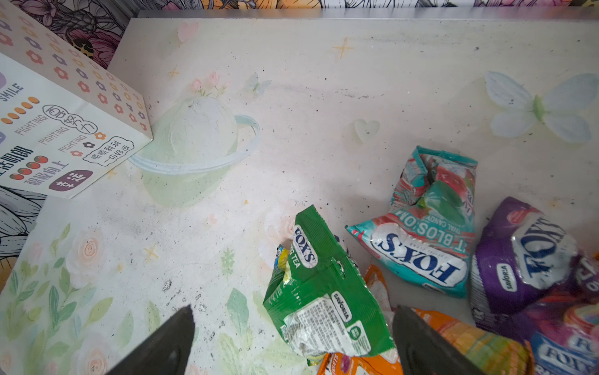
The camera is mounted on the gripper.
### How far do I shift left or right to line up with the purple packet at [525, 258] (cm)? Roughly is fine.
About 20 centimeters right.

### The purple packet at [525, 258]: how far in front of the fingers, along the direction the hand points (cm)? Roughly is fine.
About 7 centimeters, forward only.

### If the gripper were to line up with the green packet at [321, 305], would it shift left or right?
Right for the green packet at [321, 305].

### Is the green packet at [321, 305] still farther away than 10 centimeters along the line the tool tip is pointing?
no

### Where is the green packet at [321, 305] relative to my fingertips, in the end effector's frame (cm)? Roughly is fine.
Move the gripper 2 centimeters right, 6 centimeters down and 5 centimeters forward.

